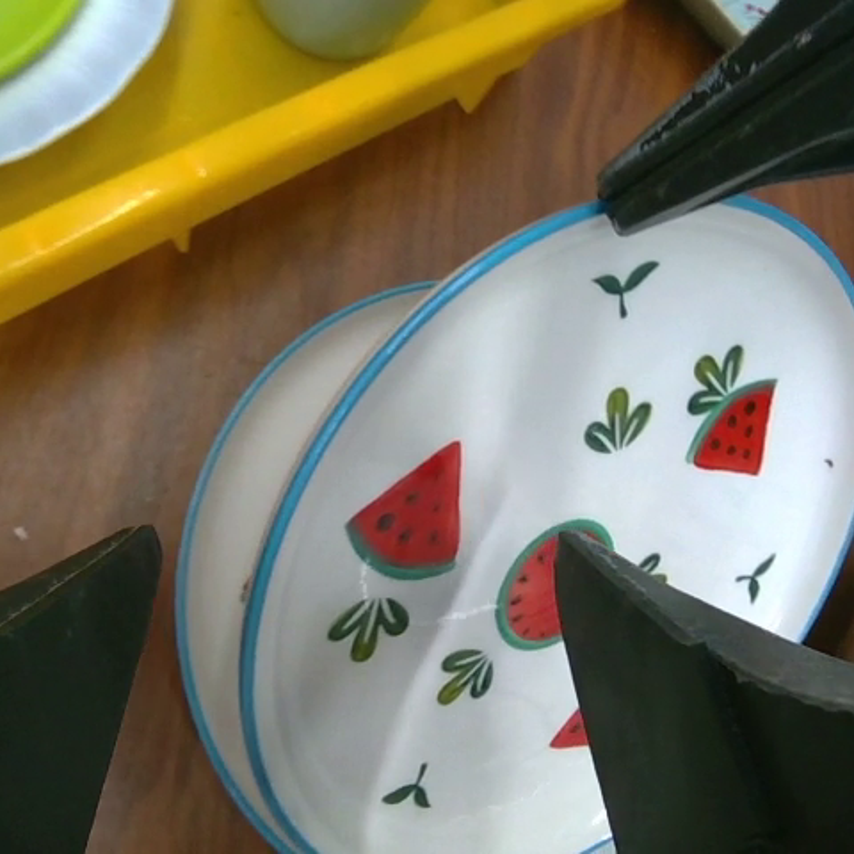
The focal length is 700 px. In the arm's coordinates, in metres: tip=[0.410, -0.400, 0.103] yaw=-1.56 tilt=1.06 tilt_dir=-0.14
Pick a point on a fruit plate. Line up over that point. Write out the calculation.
Fruit plate: pixel (659, 392)
Going straight down, the gripper lands at: (349, 547)
Gap right in the image ≈ 0.082 m
Gap up in the image ≈ 0.041 m
Image right, in the arm's axes = (cos(yaw), sin(yaw)) = (cos(-1.56), sin(-1.56)) = (0.011, -1.000)
Image up, in the arm's axes = (-sin(yaw), cos(yaw)) = (1.000, 0.011)
Move = gap right × image right + gap up × image up = 0.082 × (0.011, -1.000) + 0.041 × (1.000, 0.011) = (0.042, -0.082) m
Target = tip + move = (0.410, -0.400) + (0.042, -0.082) = (0.452, -0.482) m
Distance to move = √(0.042² + (-0.082)²) = 0.092 m
Lined up before moving (within 0.02 m)? 0.092 ≥ 0.02, so no
